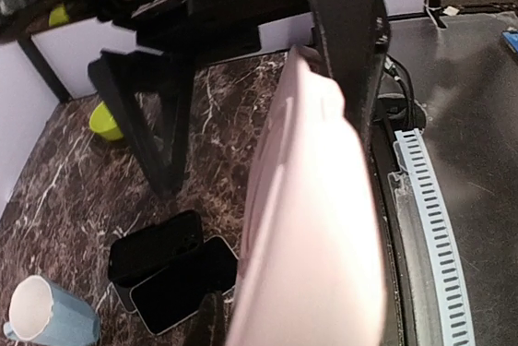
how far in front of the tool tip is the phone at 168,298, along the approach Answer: 7.0 in
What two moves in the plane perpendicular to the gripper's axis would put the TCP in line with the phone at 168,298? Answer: left 3.2 in; down 9.3 in
